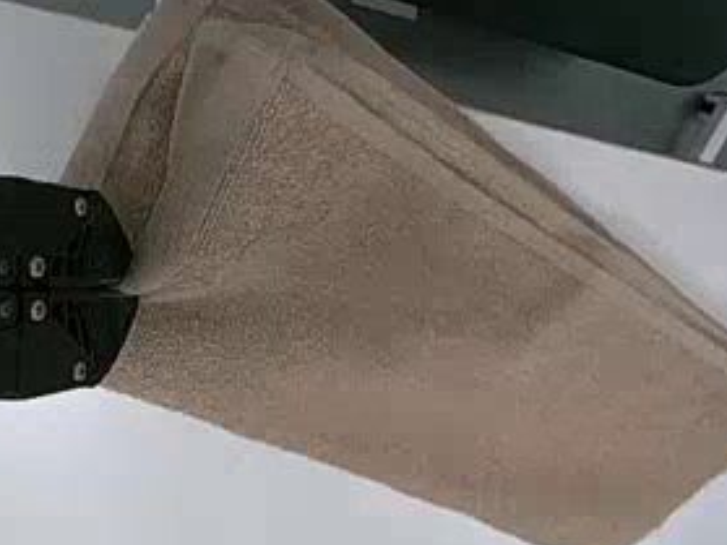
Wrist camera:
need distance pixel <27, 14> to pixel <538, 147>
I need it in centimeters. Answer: Straight line: 22 cm.
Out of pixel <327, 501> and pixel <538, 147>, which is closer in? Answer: That would be pixel <538, 147>.
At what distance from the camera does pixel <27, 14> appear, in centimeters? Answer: 21 cm, roughly.
